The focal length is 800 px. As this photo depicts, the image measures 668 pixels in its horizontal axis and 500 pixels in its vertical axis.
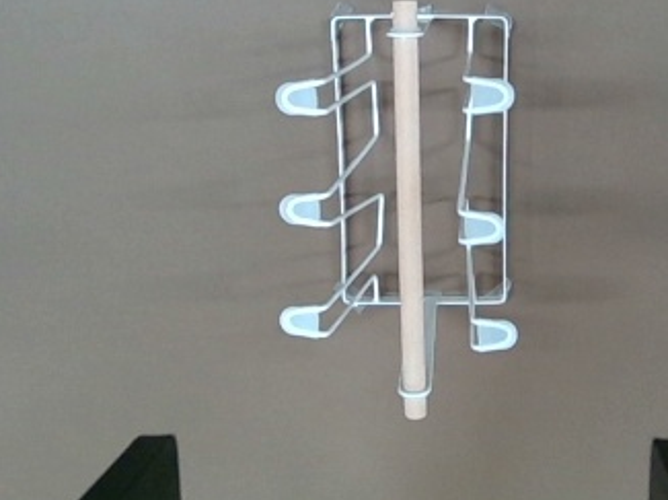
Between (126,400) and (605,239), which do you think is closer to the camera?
(605,239)

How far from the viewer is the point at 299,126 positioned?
24.82 inches

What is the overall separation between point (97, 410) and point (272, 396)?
0.500ft

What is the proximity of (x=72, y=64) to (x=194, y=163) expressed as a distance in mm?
118

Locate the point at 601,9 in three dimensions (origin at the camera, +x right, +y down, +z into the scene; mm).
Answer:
(199, -180, 564)

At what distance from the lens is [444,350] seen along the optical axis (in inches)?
26.38

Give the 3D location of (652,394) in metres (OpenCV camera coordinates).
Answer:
(0.270, 0.123, 0.654)

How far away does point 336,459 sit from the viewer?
2.355 feet

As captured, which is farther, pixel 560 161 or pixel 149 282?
pixel 149 282

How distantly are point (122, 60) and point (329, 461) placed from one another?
0.376m

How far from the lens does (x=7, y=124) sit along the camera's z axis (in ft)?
2.188

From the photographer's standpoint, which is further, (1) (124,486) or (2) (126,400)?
(2) (126,400)

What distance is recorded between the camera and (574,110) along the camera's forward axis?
591mm

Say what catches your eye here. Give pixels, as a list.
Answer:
- white wire cup holder [403, 206]

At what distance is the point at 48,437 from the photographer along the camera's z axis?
29.60 inches

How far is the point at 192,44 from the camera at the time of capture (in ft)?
2.045

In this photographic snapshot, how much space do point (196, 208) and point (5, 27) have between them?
0.198 m

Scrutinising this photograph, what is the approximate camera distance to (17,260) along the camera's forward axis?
703mm
